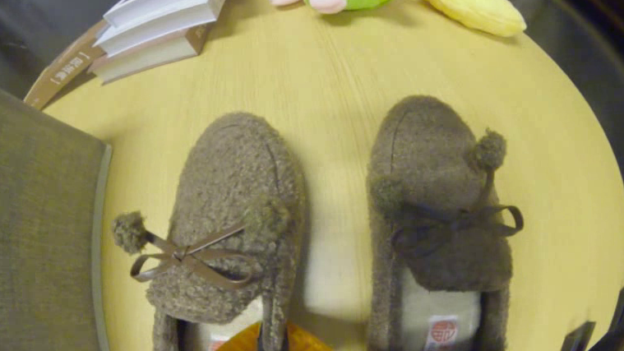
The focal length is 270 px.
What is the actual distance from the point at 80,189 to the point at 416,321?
29.5 centimetres

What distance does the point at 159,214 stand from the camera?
198 millimetres

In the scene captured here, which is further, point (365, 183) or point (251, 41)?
point (251, 41)

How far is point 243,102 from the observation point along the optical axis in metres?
0.243

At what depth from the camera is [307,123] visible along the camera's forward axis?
22.5cm

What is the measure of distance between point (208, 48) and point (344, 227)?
0.995 feet

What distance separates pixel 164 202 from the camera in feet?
0.668

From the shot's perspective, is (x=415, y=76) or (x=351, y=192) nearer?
(x=351, y=192)

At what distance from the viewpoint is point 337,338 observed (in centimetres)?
14.8

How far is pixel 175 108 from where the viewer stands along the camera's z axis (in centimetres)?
25.2

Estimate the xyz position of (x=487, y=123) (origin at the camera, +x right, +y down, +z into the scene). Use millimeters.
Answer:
(169, -66, 217)

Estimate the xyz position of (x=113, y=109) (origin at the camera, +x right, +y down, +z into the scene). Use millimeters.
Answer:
(-247, -113, 271)

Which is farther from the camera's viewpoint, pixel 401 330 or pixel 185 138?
pixel 185 138

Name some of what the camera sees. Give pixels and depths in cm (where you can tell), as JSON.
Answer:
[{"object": "flat rectangular storage box", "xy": [21, 246]}, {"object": "yellow plush", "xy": [473, 3]}, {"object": "round pale wooden table", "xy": [321, 81], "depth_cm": 24.7}]

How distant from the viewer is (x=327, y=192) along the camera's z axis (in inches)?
7.71

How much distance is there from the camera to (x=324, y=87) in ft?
0.797

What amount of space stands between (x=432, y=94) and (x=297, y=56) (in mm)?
144

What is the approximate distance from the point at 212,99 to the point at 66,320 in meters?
0.276
